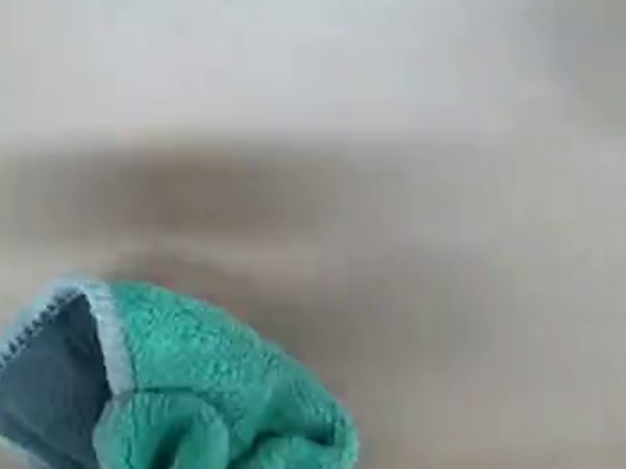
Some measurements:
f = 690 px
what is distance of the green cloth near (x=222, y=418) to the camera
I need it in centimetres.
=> About 12.9 cm
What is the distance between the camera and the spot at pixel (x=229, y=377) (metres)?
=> About 0.135 m
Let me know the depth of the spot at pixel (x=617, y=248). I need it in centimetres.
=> About 23.1 cm
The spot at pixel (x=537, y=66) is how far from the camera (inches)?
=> About 8.5 in
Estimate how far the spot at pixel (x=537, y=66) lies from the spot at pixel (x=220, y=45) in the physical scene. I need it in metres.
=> About 0.093 m
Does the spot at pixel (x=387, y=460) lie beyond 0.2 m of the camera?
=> Yes
